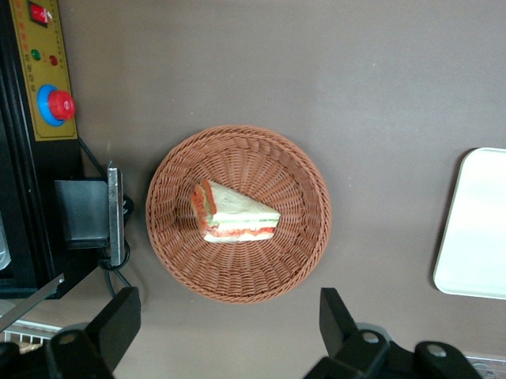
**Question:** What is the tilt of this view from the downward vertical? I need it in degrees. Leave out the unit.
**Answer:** 12

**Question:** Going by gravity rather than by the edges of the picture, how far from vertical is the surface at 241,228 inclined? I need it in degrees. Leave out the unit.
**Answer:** 46

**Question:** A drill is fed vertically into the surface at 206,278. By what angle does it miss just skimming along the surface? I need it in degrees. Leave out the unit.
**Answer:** 34

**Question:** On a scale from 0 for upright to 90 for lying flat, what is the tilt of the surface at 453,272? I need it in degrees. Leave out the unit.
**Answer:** 90

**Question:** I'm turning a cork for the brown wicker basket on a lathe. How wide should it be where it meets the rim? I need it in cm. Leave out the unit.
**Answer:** 27

